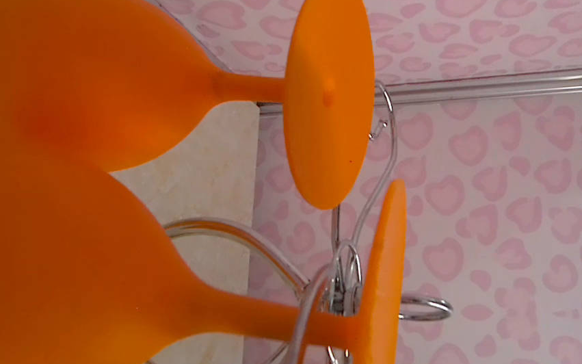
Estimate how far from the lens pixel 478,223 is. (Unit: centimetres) 80.2 centimetres
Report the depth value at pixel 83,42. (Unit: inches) 7.9 inches
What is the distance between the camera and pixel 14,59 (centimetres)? 20.9 centimetres
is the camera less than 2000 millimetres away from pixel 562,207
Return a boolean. True
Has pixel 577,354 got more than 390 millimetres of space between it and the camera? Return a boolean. True
